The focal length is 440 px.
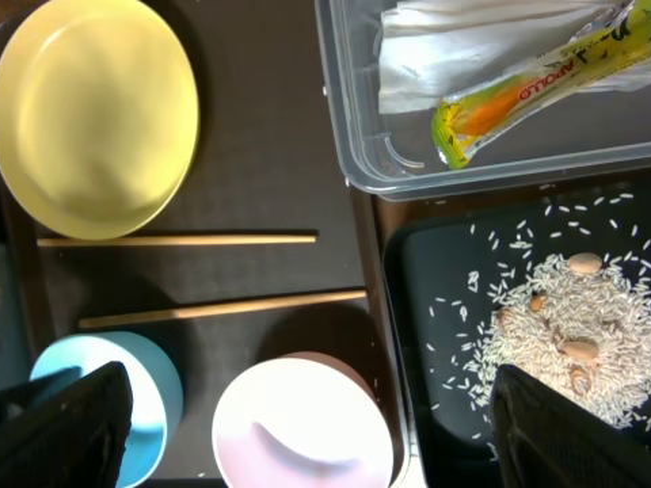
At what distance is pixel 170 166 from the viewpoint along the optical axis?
1.078ft

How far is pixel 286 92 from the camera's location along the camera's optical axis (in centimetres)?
30.8

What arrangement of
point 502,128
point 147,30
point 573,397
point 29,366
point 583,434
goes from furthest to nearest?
point 29,366, point 147,30, point 573,397, point 502,128, point 583,434

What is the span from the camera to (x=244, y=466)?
0.304 metres

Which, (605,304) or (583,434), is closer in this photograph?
(583,434)

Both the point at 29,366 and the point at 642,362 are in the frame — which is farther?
the point at 29,366

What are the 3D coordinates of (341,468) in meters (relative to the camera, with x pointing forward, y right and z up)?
(0.317, 0.011, -0.162)

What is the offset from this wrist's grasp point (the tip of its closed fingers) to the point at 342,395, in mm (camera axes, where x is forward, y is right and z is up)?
(211, 16, -70)

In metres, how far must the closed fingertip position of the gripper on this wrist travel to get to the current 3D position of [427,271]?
0.220

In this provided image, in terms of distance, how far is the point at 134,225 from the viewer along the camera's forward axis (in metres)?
0.329

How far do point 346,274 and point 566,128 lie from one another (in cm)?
16.6

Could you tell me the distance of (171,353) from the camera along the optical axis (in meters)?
0.346

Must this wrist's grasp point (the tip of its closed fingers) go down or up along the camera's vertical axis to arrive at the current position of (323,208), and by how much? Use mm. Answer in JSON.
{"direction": "up", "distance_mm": 60}

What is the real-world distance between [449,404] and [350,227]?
0.460 ft

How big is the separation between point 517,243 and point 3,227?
404 millimetres

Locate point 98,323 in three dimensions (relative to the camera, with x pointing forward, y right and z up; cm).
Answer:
(35.5, -18.8, -6.6)

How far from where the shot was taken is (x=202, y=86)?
32.0cm

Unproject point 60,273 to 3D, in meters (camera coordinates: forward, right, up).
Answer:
(0.359, -0.223, -0.025)

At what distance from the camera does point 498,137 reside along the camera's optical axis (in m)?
0.281

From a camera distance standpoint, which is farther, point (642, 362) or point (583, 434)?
point (642, 362)

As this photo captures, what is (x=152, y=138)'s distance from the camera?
1.083ft

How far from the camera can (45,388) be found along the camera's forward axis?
250mm

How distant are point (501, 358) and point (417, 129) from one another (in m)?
0.161

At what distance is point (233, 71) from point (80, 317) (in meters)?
0.238

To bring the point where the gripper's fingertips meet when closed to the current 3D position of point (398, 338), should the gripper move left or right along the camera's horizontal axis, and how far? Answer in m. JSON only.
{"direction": "right", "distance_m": 0.054}

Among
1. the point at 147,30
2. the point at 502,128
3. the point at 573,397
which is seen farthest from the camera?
the point at 147,30

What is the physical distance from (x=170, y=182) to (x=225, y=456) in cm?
20.0
